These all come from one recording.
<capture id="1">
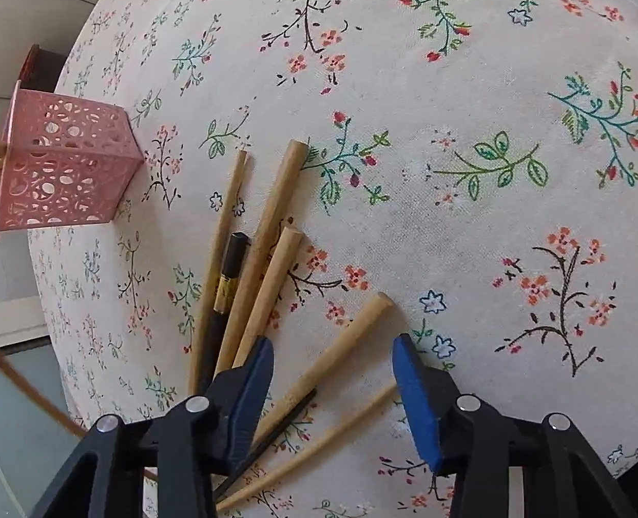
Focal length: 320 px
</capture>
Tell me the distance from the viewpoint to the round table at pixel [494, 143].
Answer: 9.7 cm
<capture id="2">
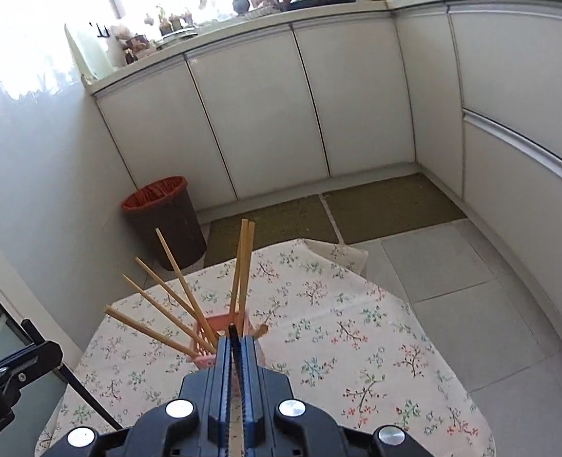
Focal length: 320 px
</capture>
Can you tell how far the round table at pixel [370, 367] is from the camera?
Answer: 39.5 cm
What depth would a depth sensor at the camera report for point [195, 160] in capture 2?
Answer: 124.3 cm
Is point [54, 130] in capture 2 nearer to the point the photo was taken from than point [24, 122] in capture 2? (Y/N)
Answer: N
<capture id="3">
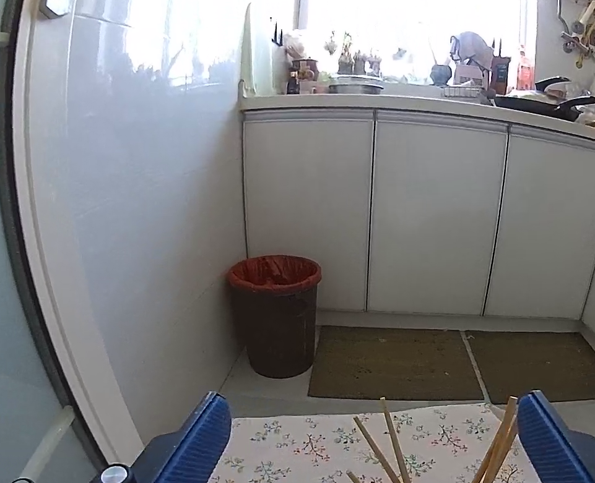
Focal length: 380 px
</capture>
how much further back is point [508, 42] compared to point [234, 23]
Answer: 44.3 cm
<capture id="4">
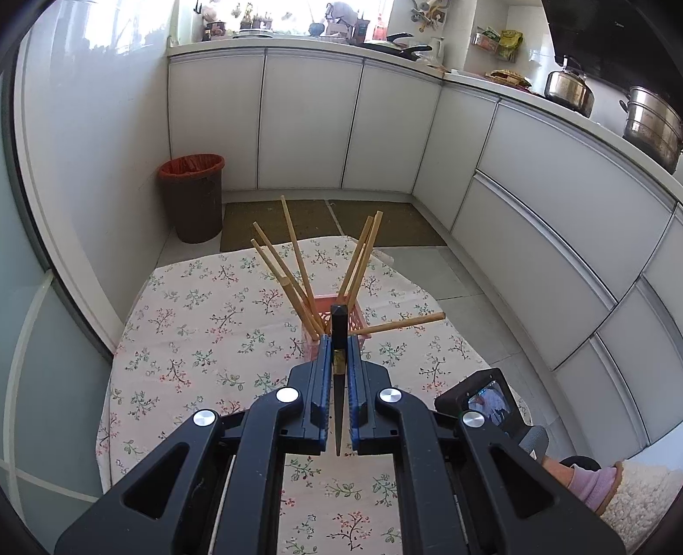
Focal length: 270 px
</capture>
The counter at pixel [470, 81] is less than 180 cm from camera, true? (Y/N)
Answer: Y
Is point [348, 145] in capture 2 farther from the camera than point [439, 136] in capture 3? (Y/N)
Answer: Y
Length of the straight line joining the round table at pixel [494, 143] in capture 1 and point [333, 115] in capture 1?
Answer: 6.6 cm
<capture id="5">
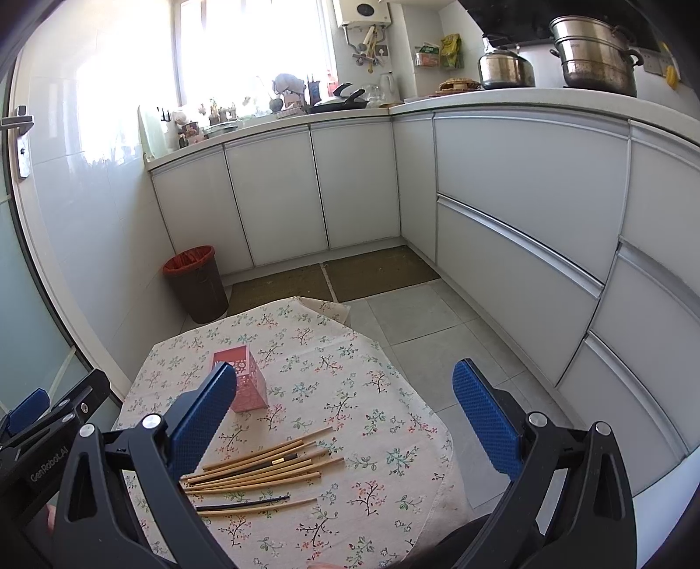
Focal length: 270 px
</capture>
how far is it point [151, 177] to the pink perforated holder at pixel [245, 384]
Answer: 119.0 cm
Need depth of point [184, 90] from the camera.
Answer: 123.2 cm
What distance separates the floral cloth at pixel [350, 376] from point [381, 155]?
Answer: 110.5 cm
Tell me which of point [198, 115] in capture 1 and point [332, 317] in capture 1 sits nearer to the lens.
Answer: point [332, 317] in capture 1
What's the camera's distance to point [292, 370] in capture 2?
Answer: 42.0 cm
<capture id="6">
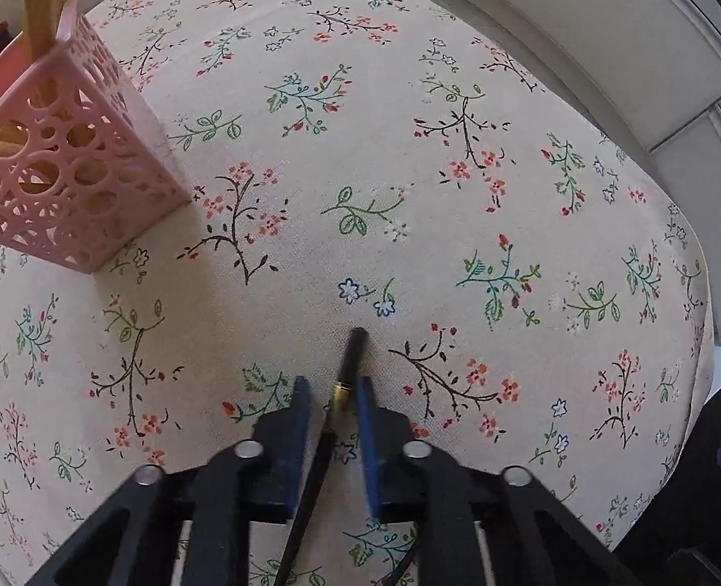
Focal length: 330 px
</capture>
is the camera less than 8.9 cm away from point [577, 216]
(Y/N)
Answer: N
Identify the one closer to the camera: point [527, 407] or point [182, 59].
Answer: point [527, 407]
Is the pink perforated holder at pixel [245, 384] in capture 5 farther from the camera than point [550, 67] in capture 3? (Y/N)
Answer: N
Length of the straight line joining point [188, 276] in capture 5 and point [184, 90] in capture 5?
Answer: 142.0 cm
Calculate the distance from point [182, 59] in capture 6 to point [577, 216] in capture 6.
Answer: 25.5 cm
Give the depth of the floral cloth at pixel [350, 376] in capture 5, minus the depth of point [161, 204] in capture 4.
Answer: -36.4 cm
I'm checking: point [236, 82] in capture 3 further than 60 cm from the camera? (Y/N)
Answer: Y
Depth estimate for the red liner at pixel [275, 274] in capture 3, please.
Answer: 118.6 cm
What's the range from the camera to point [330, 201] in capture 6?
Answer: 13.7 cm
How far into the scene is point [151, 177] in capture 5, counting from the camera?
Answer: 97.7 cm
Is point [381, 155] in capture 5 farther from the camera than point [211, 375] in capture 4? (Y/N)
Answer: Y
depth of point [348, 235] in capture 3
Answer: 119.2 cm
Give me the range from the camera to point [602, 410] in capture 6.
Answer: 13.1 cm
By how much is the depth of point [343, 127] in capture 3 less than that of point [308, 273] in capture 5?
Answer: 30.7 cm
